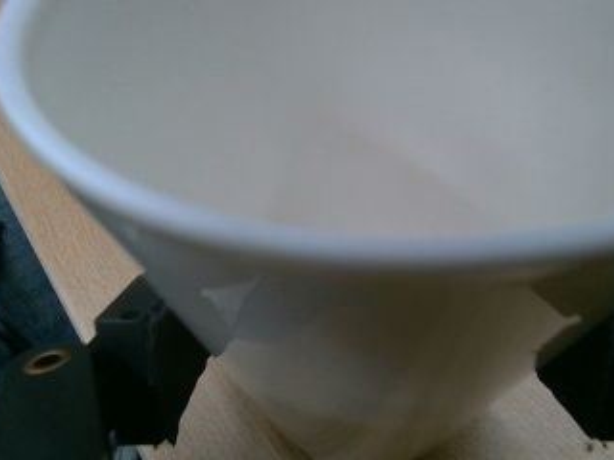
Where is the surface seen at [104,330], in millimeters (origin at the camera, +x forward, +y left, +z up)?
(70, 33, -17)

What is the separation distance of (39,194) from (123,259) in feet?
0.183

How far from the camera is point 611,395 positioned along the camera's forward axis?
0.223 ft

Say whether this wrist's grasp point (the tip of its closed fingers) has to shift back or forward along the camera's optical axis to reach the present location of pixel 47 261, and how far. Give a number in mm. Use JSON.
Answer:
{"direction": "forward", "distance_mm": 44}

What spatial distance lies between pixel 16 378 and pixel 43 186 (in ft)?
0.454

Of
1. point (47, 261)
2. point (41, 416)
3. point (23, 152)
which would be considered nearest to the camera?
point (41, 416)

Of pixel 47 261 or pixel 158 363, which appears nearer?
pixel 158 363

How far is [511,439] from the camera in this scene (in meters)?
0.106

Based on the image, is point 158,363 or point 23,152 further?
point 23,152

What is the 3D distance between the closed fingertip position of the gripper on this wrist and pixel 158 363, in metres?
0.058

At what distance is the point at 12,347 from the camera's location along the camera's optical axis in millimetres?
249

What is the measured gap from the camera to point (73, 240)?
0.526 ft

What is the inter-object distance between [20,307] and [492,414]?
0.273 meters

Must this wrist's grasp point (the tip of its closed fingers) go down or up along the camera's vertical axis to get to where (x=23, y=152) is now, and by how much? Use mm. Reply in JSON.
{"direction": "up", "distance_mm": 41}

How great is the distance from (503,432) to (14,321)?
27.3cm

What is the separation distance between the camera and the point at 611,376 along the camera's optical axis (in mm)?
67

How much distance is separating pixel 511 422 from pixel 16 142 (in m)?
0.227

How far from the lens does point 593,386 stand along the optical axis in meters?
0.070

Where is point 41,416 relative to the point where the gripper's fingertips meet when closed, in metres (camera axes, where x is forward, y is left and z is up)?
(-0.056, 0.048, -0.018)

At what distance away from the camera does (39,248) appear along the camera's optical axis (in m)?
0.160

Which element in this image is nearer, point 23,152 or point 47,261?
point 47,261

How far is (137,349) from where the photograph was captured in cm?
7.0

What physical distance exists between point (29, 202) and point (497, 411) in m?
0.186

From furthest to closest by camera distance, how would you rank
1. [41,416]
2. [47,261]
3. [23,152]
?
1. [23,152]
2. [47,261]
3. [41,416]

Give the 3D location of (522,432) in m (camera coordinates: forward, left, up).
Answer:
(0.106, -0.056, -0.053)

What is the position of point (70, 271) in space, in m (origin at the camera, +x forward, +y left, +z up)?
(0.153, 0.085, -0.015)

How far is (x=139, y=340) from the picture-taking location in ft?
0.227
